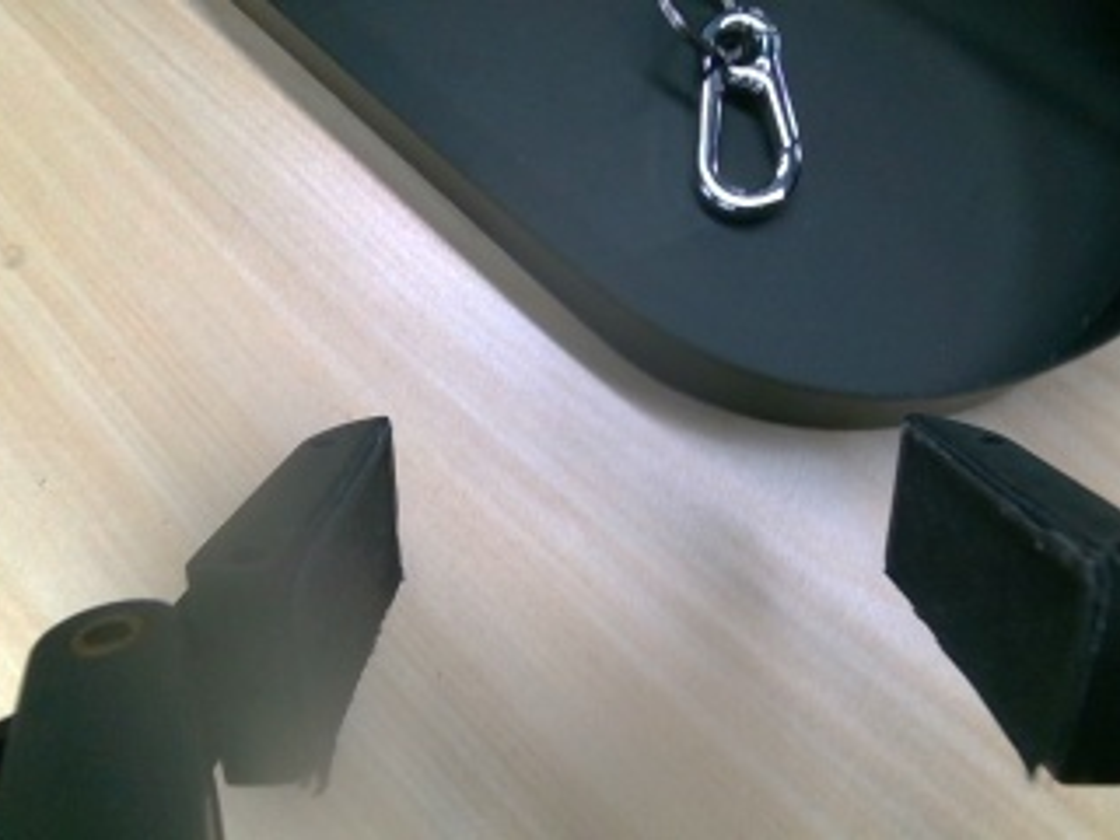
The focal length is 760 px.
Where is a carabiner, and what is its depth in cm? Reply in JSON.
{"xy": [743, 43], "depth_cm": 17.8}
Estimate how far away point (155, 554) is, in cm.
16.1
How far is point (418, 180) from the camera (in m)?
0.178
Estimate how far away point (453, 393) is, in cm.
16.6
